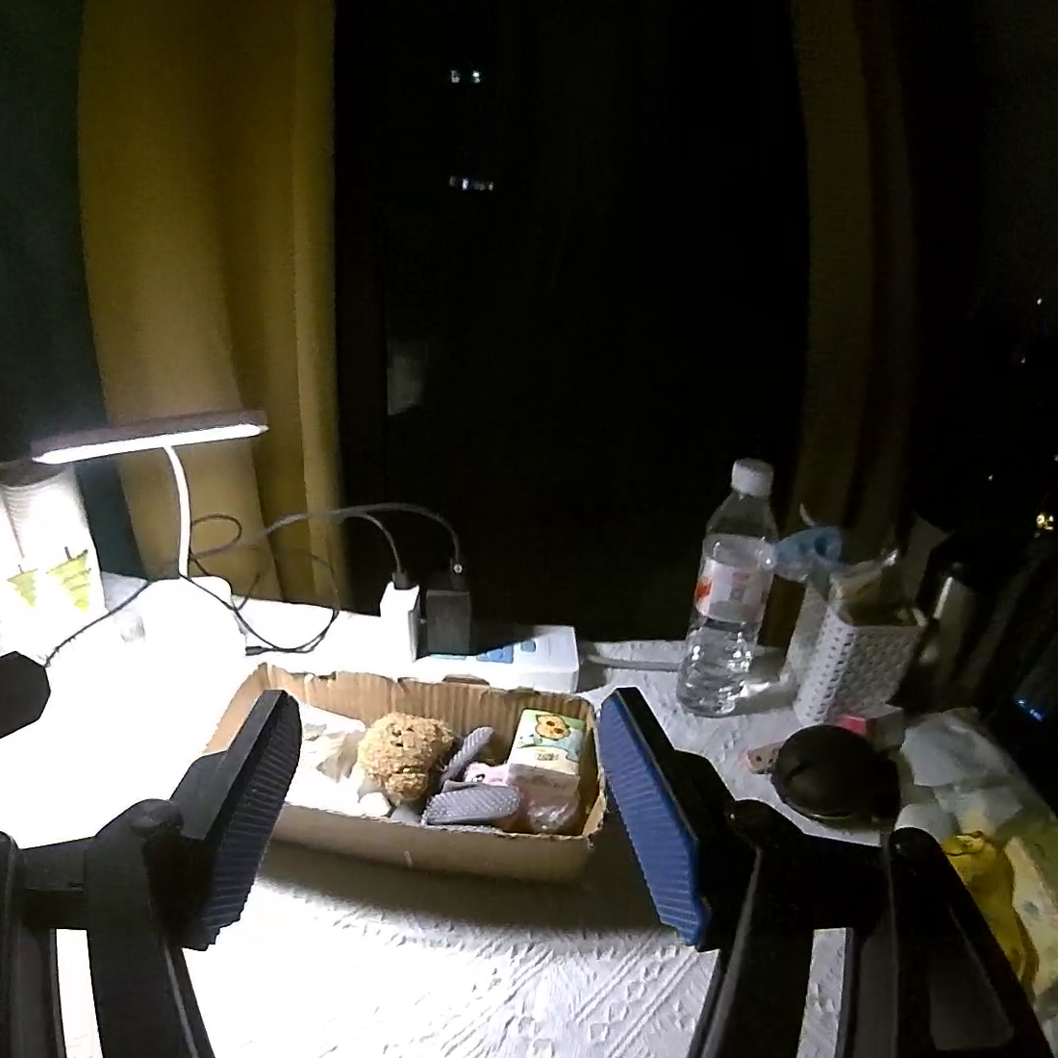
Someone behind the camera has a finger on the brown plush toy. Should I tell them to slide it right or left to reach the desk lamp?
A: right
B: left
B: left
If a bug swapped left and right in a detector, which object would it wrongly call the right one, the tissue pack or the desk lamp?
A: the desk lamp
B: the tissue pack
A: the desk lamp
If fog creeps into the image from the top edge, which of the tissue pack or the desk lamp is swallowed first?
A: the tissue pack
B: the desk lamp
B: the desk lamp
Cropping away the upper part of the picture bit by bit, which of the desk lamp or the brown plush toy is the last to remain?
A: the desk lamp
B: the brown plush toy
B: the brown plush toy
